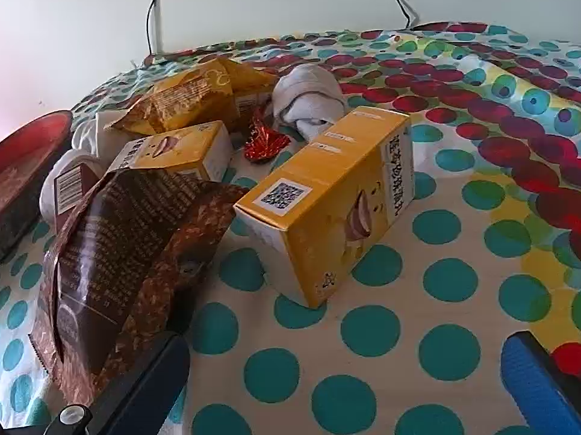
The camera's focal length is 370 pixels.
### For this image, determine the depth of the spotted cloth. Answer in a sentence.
The camera sees the spotted cloth at a depth of 17.2 centimeters.

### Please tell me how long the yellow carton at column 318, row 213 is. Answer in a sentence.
The physical length of the yellow carton at column 318, row 213 comes to roughly 8.9 centimeters.

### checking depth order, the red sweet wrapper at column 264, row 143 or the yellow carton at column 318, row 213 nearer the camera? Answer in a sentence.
Between the red sweet wrapper at column 264, row 143 and the yellow carton at column 318, row 213, the one that comes first in depth is the yellow carton.

